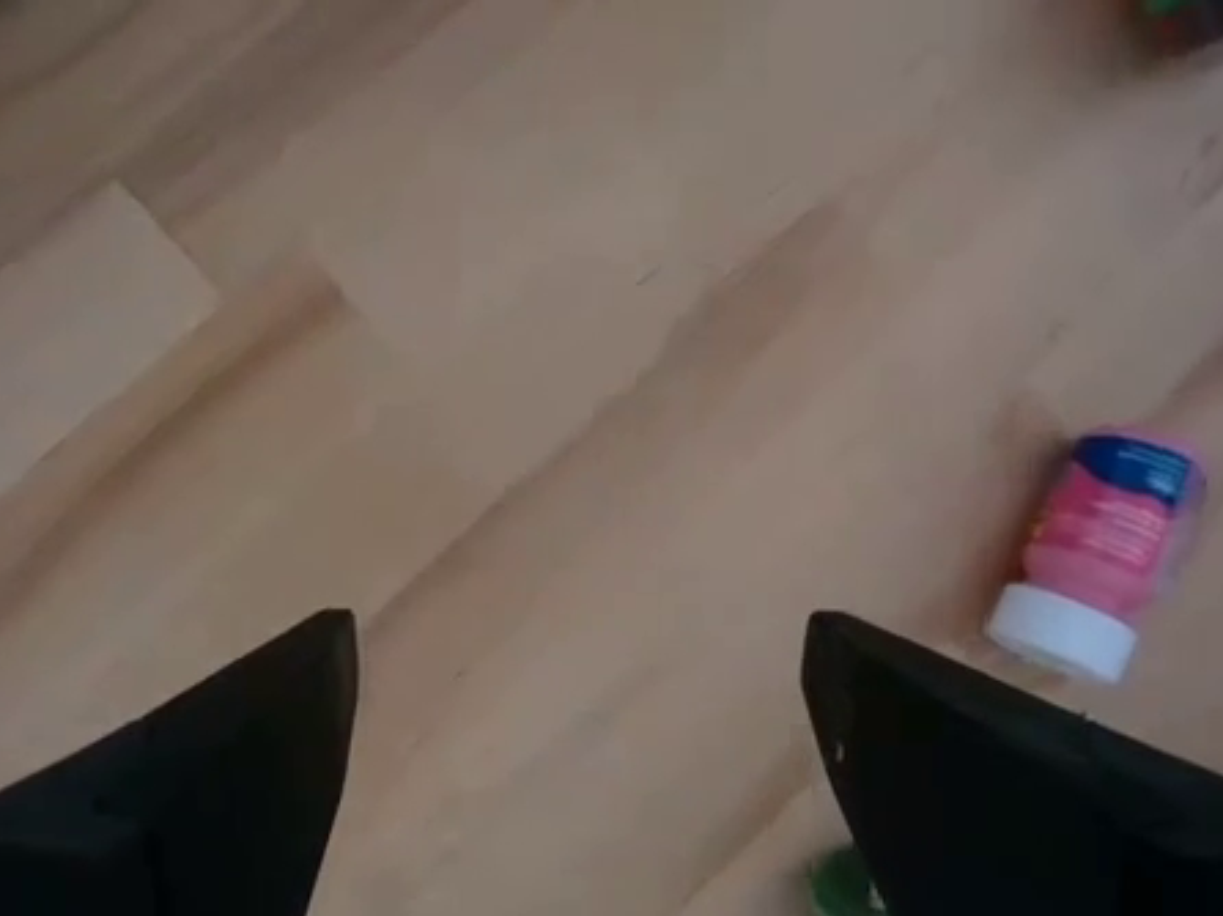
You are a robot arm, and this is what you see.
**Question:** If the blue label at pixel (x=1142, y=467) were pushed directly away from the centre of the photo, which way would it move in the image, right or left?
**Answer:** right

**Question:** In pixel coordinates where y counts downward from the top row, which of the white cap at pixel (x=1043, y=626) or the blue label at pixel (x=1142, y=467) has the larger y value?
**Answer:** the white cap

